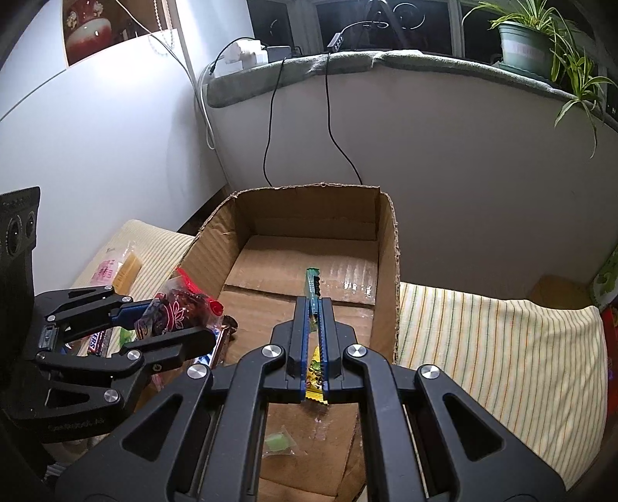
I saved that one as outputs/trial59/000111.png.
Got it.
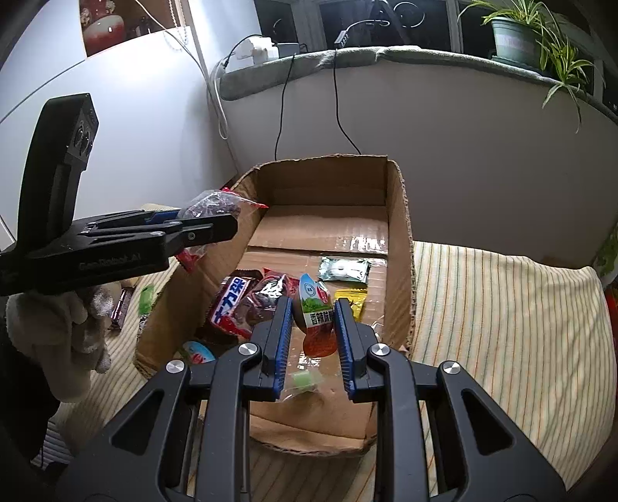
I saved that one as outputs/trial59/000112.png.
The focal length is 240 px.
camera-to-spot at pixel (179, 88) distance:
45 centimeters
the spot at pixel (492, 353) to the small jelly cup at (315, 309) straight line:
15 centimeters
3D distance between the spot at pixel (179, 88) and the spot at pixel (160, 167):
22 centimeters
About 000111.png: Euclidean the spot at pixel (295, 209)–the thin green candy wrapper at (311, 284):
14 centimeters
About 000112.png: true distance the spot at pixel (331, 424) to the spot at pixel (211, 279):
16 centimeters
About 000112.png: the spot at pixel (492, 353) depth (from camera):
13 centimeters
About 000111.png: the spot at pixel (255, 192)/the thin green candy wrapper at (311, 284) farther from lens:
The spot at pixel (255, 192)
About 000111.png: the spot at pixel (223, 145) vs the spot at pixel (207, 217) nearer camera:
The spot at pixel (223, 145)
